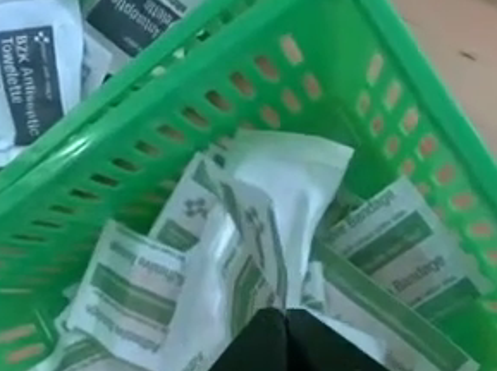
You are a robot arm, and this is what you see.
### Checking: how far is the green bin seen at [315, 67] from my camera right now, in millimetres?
141

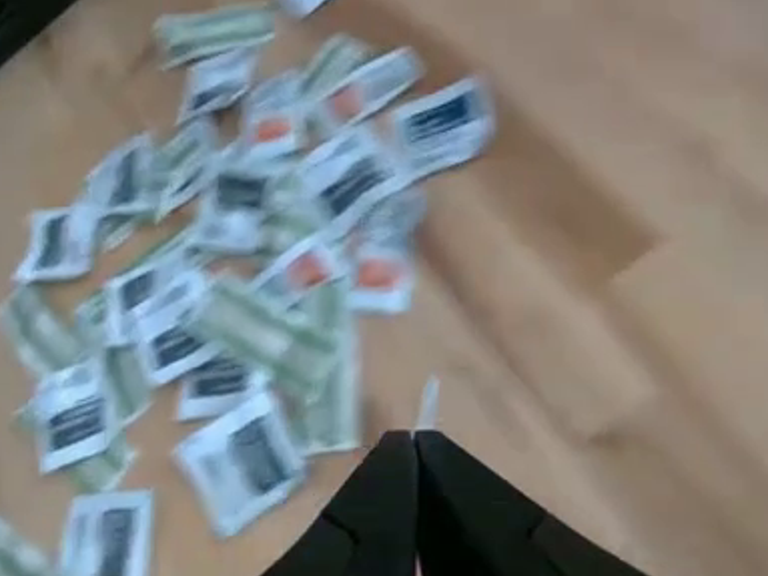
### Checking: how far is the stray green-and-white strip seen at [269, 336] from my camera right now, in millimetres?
329

